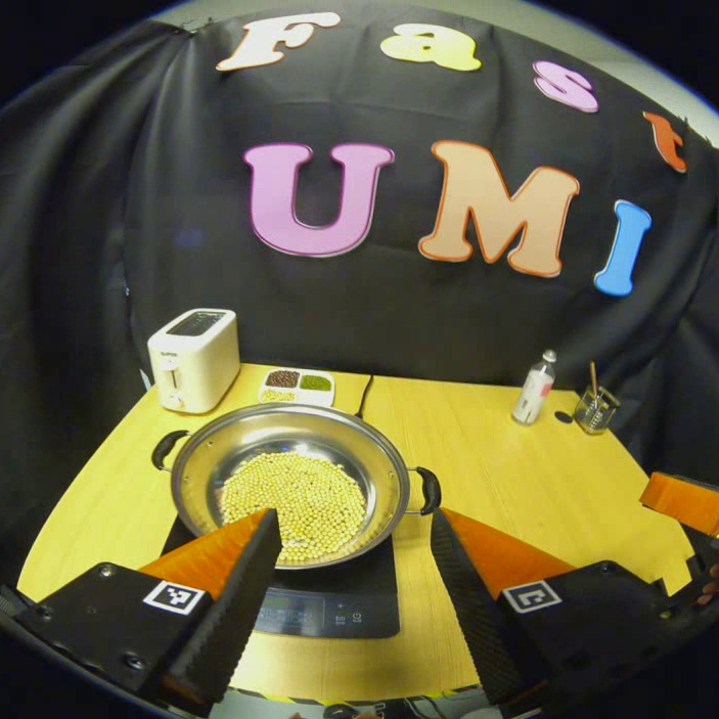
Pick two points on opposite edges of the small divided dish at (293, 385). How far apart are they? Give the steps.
Physical size ~ 15.8 cm
Edges: (260, 384), (334, 389)
Size in the image = sqrt((334 - 260)**2 + (389 - 384)**2) = 74 px
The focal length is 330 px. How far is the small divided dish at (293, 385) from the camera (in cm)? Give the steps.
Depth = focal length * physical size / size in the image = 330 * 15.8 / 74 = 70.5 cm
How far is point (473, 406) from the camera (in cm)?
69.6
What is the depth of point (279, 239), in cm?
61.6
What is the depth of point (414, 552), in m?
0.357
